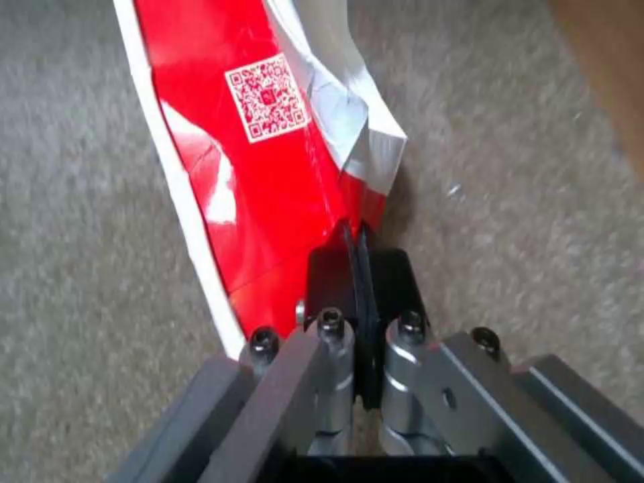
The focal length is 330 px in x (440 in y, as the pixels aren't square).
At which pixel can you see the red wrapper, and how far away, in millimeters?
(255, 167), 132 millimeters

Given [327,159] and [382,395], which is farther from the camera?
[327,159]

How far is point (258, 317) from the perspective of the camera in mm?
127

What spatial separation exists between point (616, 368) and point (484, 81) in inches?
5.26

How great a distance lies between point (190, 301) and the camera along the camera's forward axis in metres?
0.156

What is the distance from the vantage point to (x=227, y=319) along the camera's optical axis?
127 mm

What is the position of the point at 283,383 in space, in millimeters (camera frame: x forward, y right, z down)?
(70, -9, 23)

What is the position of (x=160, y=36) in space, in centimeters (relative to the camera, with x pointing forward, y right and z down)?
(13.7, -6.9, -6.5)

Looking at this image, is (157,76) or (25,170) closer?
(157,76)

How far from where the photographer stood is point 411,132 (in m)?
0.188

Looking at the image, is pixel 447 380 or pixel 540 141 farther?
pixel 540 141

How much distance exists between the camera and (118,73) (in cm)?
20.5

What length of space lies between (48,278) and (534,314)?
0.238 m

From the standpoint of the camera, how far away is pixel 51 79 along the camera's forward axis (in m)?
0.203

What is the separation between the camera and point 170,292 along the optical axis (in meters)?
0.158

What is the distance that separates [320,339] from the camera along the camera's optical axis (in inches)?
3.30

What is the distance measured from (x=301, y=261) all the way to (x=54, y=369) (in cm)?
12.1

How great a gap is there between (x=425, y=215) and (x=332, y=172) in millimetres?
65
